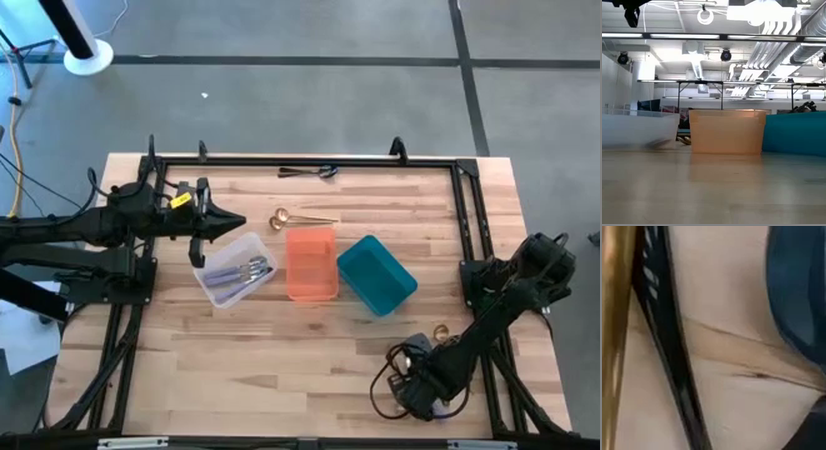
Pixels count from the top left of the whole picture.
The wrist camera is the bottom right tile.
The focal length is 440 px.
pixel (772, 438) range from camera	115 mm
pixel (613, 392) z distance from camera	115 mm
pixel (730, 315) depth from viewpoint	104 mm
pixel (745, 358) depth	108 mm
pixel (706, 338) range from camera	107 mm
